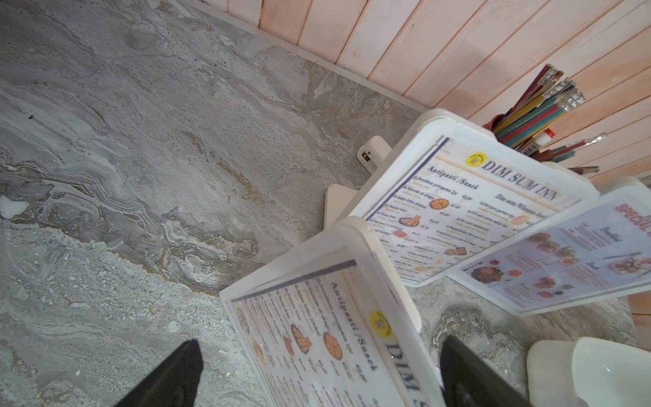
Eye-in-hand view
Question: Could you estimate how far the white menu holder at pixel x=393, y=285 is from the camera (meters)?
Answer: 0.113 meters

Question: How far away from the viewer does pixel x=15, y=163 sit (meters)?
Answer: 0.241 meters

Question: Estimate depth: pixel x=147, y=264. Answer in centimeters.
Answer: 26.0 centimeters

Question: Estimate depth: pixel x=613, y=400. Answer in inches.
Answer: 17.6 inches

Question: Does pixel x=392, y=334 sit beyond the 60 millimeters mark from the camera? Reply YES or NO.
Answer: YES

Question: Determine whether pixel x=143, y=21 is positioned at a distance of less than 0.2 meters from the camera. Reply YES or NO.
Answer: NO

